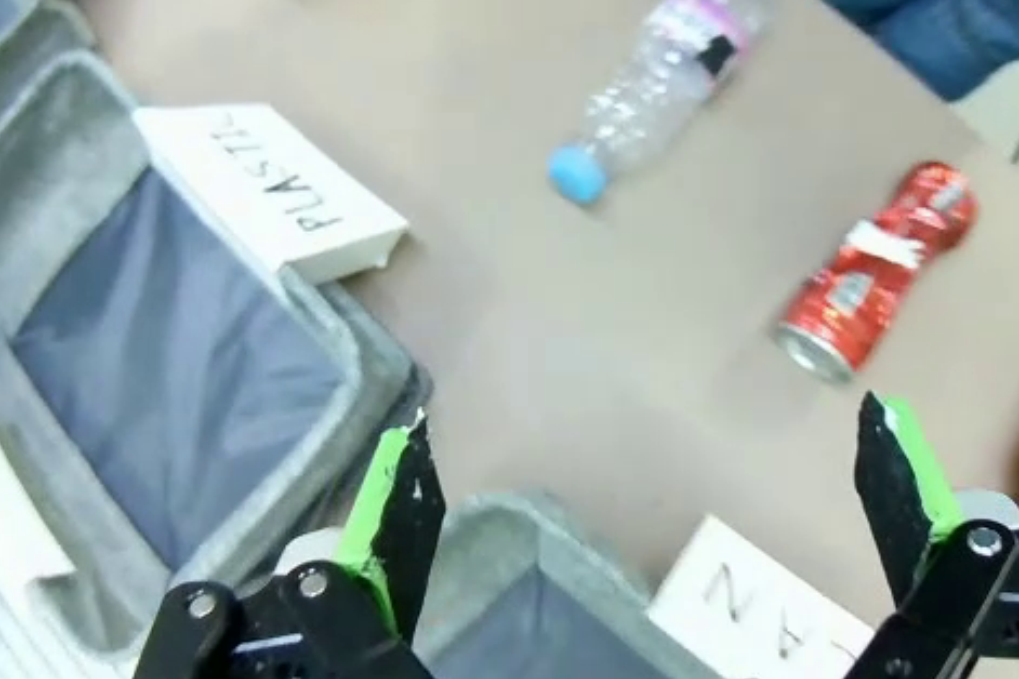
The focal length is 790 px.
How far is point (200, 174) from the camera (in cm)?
34.7
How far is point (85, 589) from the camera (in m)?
0.328
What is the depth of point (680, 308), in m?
0.437
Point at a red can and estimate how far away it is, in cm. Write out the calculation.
Position in the image: (875, 269)
Edges: (803, 364), (954, 169)
Span in the image = sqrt((954 - 803)^2 + (364 - 169)^2) = 247 px
Physical span: about 13.8 cm
Depth = focal length * physical span / span in the image = 790 * 13.8 / 247 = 44.1 cm
